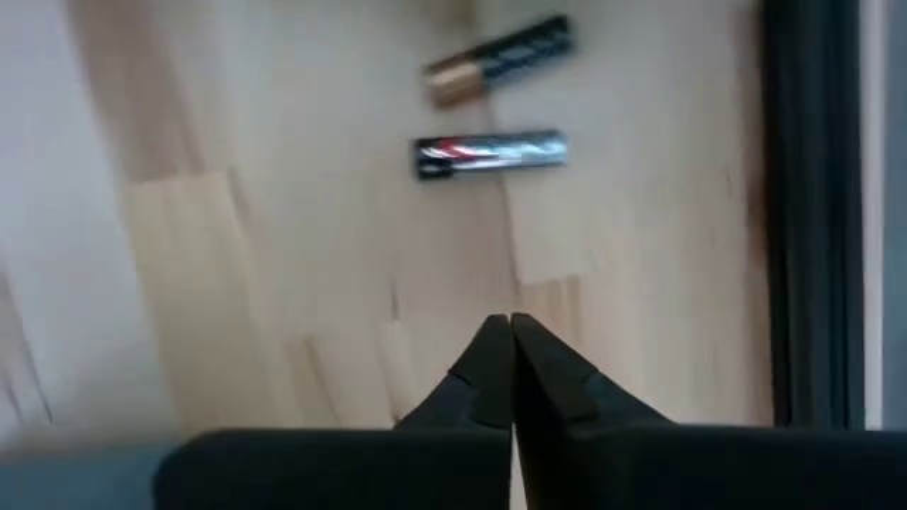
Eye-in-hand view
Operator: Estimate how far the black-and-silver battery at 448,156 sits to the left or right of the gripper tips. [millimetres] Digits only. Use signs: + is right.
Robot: -14
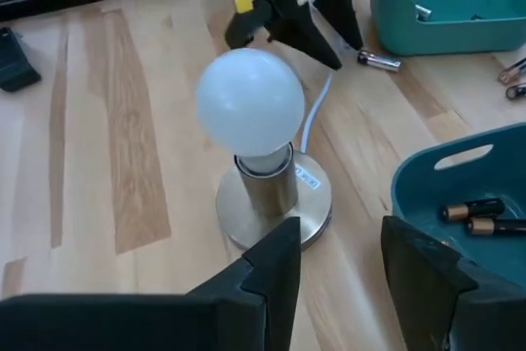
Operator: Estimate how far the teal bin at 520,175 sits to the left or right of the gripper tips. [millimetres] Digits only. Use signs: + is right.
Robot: 157
